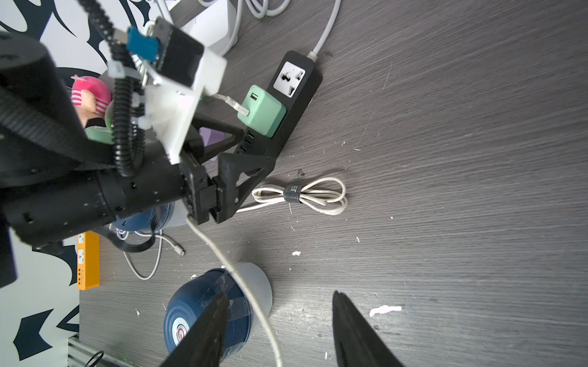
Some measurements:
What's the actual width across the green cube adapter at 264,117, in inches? 1.9 inches
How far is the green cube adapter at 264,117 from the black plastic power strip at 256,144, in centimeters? 4.1 centimeters
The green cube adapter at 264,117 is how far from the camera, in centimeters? 23.3 centimeters
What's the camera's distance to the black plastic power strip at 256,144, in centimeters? 26.4 centimeters
